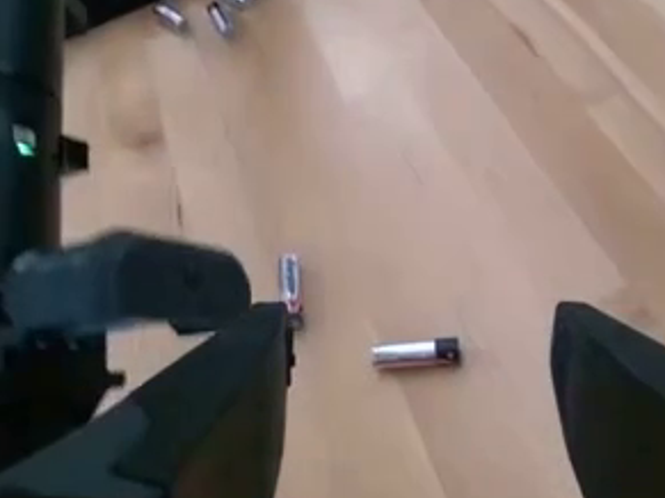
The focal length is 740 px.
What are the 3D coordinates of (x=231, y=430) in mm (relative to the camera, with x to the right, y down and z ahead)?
(-9, 17, 71)

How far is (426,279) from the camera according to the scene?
454 millimetres

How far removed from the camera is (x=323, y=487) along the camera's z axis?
0.40m

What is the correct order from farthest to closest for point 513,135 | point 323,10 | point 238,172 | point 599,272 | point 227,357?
point 323,10
point 238,172
point 513,135
point 599,272
point 227,357

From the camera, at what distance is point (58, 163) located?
239mm

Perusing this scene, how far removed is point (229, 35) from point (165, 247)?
0.53 metres

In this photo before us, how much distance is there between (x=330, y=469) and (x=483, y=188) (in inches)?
7.99

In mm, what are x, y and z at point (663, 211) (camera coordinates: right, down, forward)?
(198, -23, 435)

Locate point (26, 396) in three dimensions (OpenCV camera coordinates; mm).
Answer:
(-82, 39, 204)

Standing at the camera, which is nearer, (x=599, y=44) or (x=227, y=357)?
(x=227, y=357)

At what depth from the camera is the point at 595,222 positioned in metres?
0.44

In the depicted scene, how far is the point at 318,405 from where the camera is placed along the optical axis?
1.398ft

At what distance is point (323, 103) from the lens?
1.886 feet

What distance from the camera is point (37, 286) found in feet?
0.57

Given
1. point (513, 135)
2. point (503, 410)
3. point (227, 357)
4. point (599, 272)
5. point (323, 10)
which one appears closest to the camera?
point (227, 357)

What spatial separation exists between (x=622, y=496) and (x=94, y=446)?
0.191ft

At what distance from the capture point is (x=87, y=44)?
717 mm

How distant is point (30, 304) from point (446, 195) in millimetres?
349

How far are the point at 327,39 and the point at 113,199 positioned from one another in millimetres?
220

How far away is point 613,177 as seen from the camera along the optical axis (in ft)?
1.51

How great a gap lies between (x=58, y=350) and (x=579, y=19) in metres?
0.48

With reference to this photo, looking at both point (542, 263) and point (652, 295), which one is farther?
point (542, 263)

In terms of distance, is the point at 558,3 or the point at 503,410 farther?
the point at 558,3
